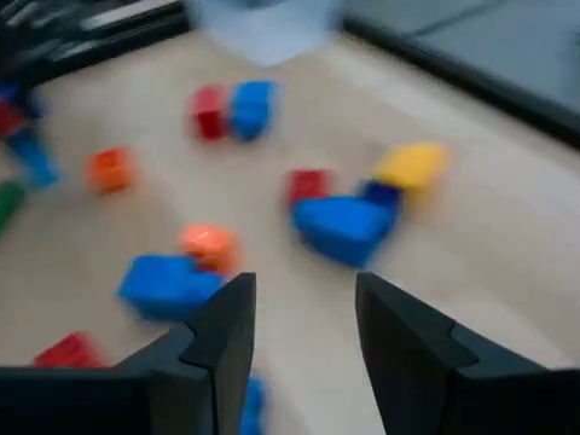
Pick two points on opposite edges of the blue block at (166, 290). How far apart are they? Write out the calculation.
Physical size ≈ 4.6 cm
Endpoints: (149, 318), (188, 257)
Size in pixels = √((188 - 149)² + (318 - 257)²) = 72 px
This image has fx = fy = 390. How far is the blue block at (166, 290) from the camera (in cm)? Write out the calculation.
Depth = focal length × physical size / size in pixels = 390 × 4.6 / 72 = 24.9 cm
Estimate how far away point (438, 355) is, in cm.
6.3
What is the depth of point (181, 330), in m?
0.071
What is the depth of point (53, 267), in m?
0.297
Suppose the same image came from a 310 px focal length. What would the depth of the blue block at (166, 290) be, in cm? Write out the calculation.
Depth = focal length × physical size / size in pixels = 310 × 4.6 / 72 = 19.8 cm
